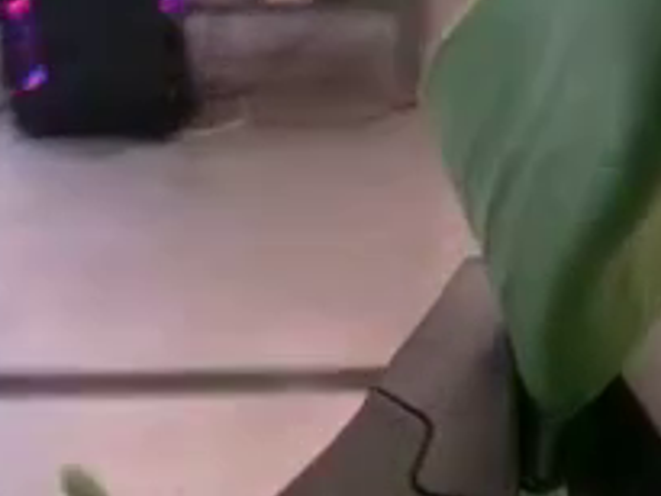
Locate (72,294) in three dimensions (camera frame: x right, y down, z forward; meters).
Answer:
(-0.559, 0.096, 2.426)

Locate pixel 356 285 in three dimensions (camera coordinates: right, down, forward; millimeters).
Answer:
(65, 79, 2373)

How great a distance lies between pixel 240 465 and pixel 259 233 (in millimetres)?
821

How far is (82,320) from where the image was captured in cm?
233.5

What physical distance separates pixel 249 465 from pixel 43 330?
649 millimetres

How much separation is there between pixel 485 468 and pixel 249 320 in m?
2.23

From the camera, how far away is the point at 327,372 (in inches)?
82.69

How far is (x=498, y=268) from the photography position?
0.268 ft

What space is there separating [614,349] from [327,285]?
2307mm

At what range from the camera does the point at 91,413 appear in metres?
2.06

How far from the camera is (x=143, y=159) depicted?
2994mm

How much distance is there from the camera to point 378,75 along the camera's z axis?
3.43 metres

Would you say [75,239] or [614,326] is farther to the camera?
[75,239]

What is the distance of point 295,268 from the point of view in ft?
8.03

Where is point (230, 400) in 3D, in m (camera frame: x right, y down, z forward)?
(-0.179, 0.282, 2.051)

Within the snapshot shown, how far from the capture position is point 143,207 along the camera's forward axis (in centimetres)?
274.9

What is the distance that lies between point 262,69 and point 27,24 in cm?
81.7

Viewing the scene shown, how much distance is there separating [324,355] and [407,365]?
2087mm

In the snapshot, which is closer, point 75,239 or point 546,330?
point 546,330

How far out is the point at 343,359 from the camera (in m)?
2.14
